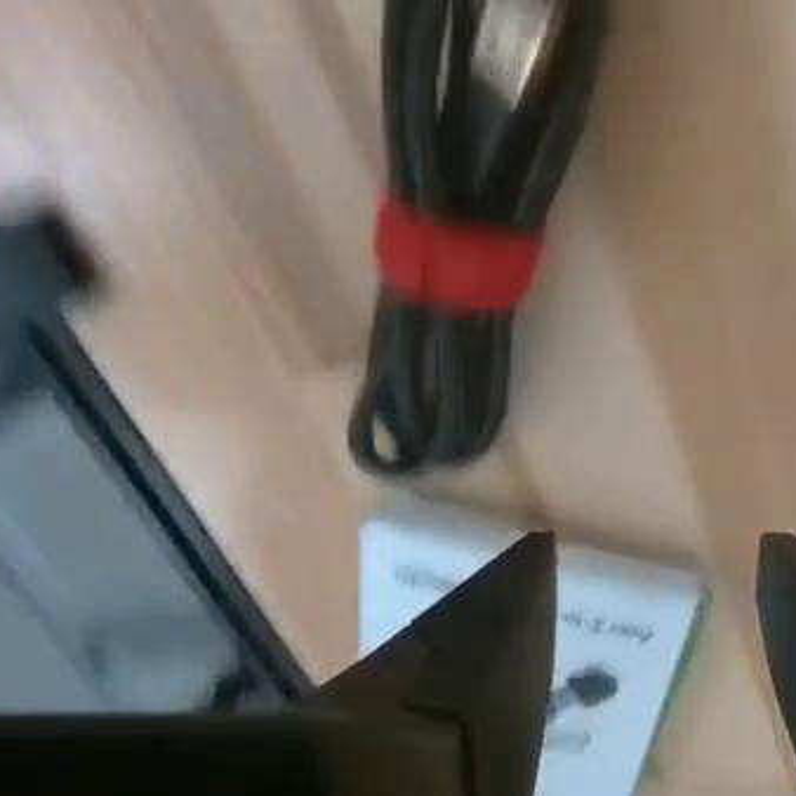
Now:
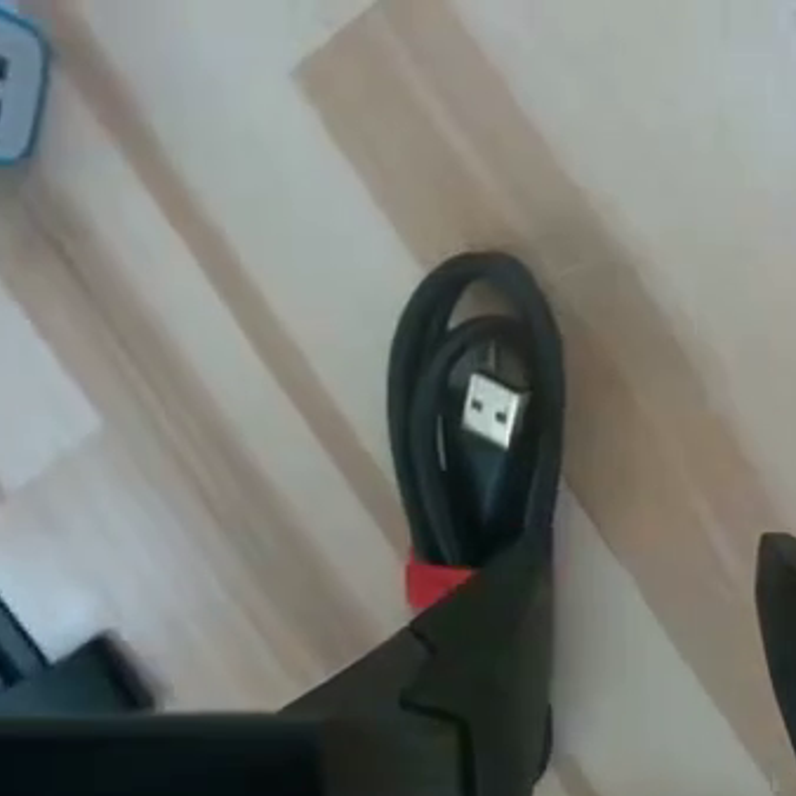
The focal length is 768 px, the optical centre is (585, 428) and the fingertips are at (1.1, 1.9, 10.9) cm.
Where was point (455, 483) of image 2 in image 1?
[450, 128]
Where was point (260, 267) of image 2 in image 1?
out of view
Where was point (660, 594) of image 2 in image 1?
[650, 310]
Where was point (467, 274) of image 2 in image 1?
out of view
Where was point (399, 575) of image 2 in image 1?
[369, 214]
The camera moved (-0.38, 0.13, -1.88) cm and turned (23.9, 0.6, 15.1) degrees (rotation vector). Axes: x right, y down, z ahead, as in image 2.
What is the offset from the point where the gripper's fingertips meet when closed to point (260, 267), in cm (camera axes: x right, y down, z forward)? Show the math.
In image 1: out of view, so can't triangulate
Depth by eye ≈ 17.6 cm
Right of the camera = (x - centre x) · depth / focal length = (260 - 585) · 17.6 / 768 = -7.4 cm
Down from the camera = (y - centre y) · depth / focal length = (267 - 428) · 17.6 / 768 = -3.7 cm
From the fingertips = (right, down, depth) - fingertips = (-7.4, -3.7, 17.6) - (1.1, 1.9, 10.9) = (-8.5, -5.6, 6.7) cm
Between the fingers? no
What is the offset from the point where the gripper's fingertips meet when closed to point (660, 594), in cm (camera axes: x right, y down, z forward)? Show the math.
In image 1: (650, 310)
Lens distortion: small
Corrected for the turn = (650, 310) rotated by (-23.9, -0.6, -15.1) degrees = (653, 620)
Shift in y = 620 - 594 = 26 px
Pixels from centre = 620 - 428 = 192 px
Depth = (focal length · move down - pixels from centre · move ahead) / shift = (768 · 0.13 - 192 · (-1.88)) / 26 = (99.84 - (-360.96)) / 26 = 460.8 / 26 = 17.7 cm
Right of the camera = (x - centre x) · depth / focal length = (660 - 585) · 17.7 / 768 = 1.7 cm
Down from the camera = (y - centre y) · depth / focal length = (594 - 428) · 17.7 / 768 = 3.8 cm
From the fingertips = (right, down, depth) - fingertips = (1.7, 3.8, 17.7) - (1.1, 1.9, 10.9) = (0.6, 1.9, 6.8) cm
Between the fingers? no
